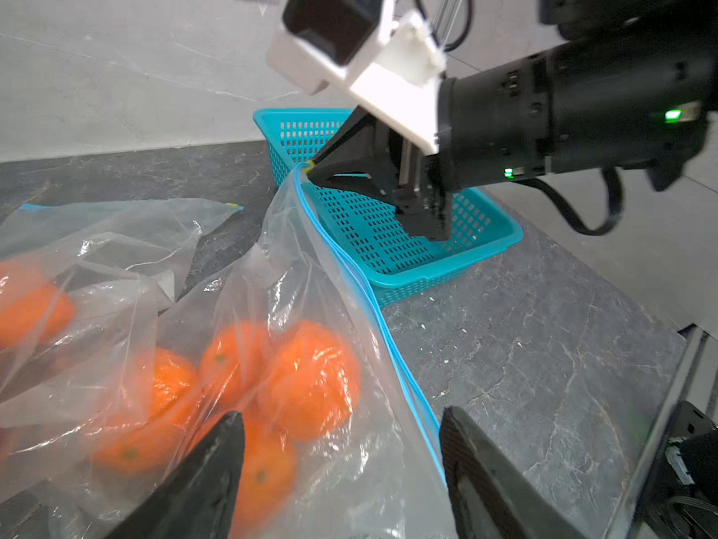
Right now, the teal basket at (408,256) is 38 centimeters from the gripper tips.
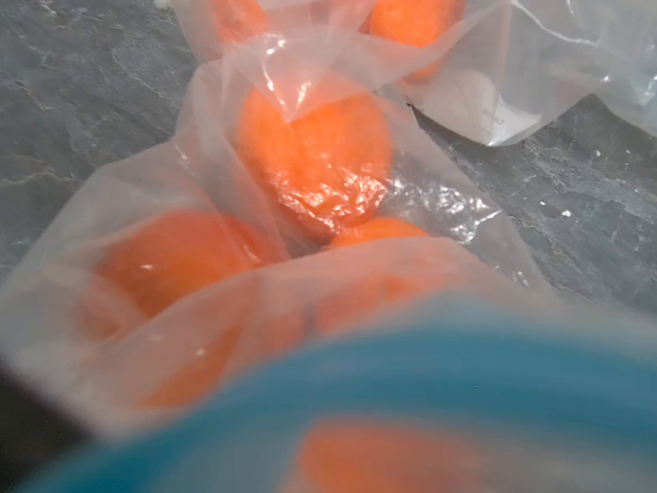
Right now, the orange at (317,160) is 12 centimeters from the gripper tips.
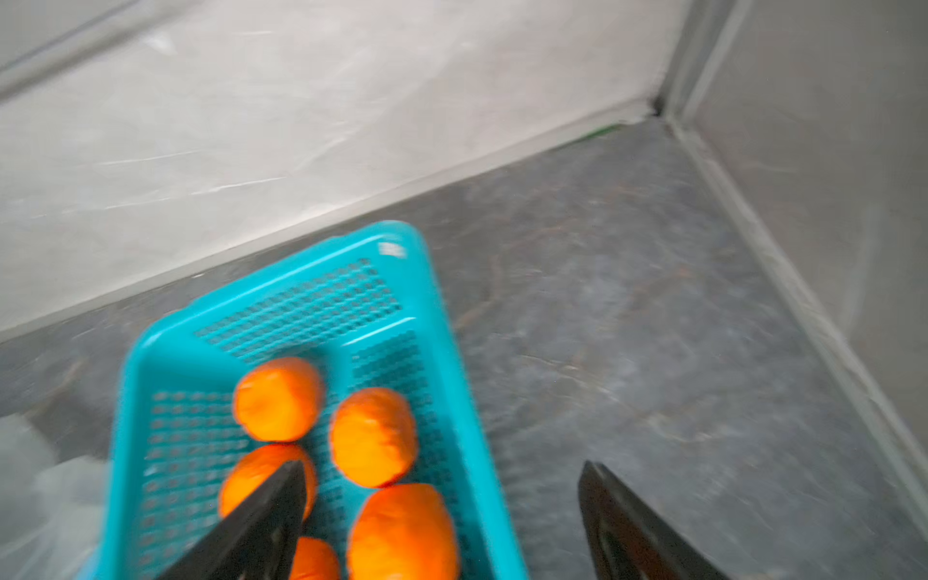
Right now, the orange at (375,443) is 16 centimeters from the gripper tips.
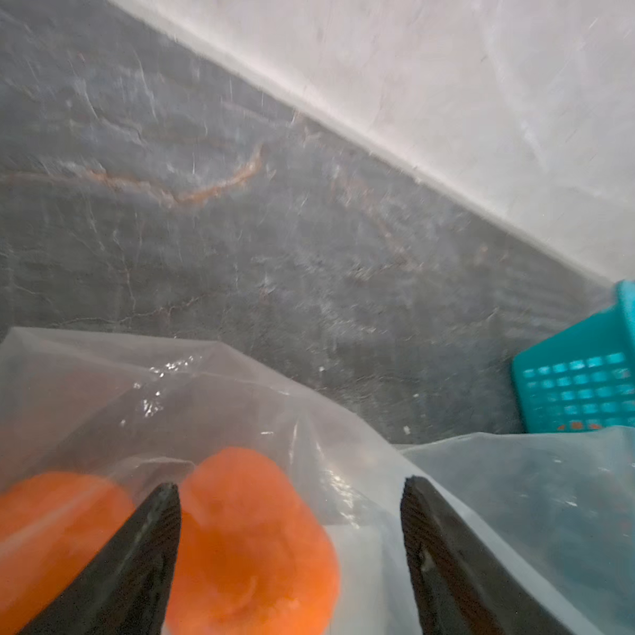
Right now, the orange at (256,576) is 5 centimeters from the gripper tips.
